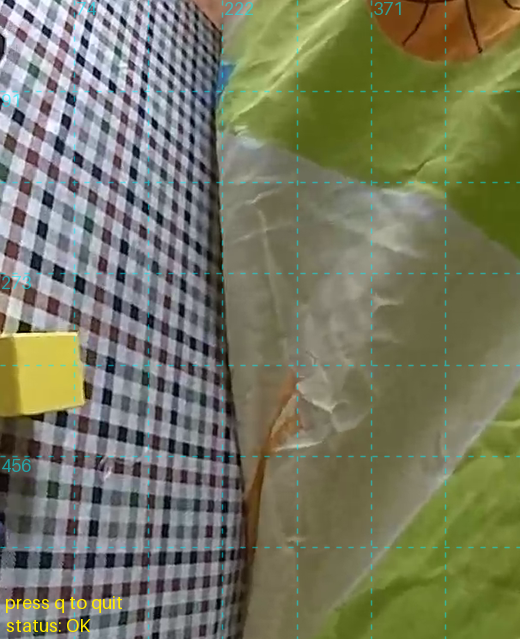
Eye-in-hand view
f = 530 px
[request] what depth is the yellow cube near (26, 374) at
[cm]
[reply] 14.3
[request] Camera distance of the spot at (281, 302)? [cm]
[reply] 28.1
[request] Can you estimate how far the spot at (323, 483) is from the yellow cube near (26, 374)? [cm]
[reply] 17.0
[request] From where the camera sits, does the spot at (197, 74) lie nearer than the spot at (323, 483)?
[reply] No
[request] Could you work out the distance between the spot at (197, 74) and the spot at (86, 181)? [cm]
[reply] 16.1
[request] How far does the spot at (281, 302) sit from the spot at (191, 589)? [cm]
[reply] 15.8
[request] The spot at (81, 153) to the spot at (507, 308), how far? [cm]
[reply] 21.4
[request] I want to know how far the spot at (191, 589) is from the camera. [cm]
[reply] 24.4
